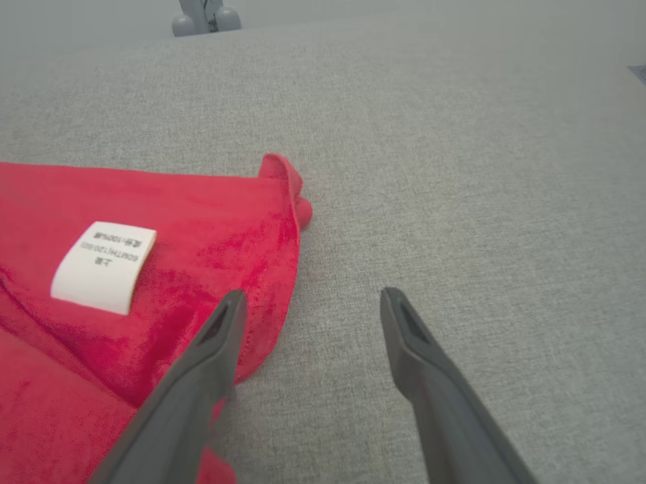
How far off is pixel 609,56 from whoever took this picture? No need to be exact. Answer: about 0.28 meters
Is pixel 337,393 at a shallower depth than pixel 634,253? (Y/N) Answer: Y
Is the separation between pixel 377,342 and the camera under 0.29 meters? (Y/N) Answer: Y
How far into the scene is pixel 103,136, counting from the camera? No need to be exact. Answer: about 0.20 meters
Checking: how far is pixel 377,101 from my camera right now? No need to be exact. Answer: about 0.22 meters
